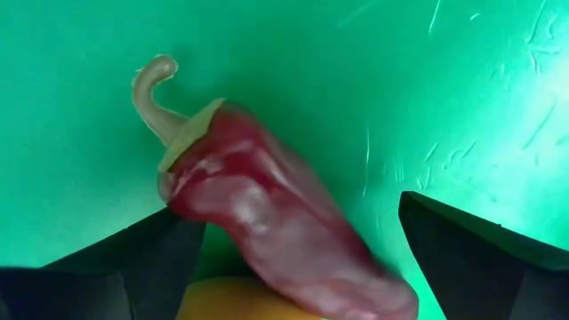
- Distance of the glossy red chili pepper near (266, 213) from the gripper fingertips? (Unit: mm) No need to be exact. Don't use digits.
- Thirty-five millimetres
